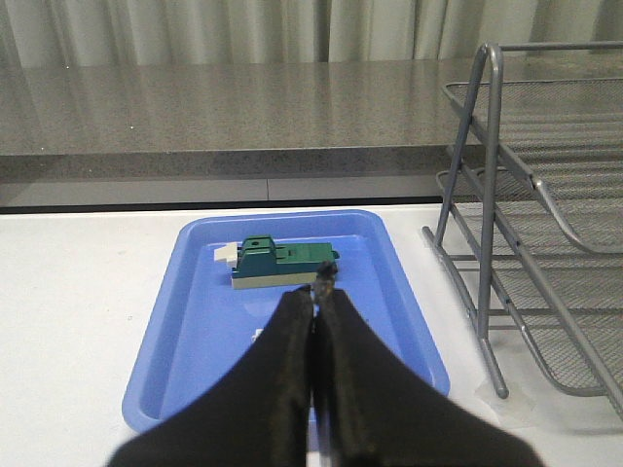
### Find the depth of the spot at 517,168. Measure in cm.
about 37.4cm

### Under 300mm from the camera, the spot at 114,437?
no

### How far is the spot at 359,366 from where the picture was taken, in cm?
about 8.1cm

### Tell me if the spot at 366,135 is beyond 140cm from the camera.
no

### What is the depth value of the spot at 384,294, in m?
about 0.529m

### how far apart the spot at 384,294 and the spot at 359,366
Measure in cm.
about 45.8cm

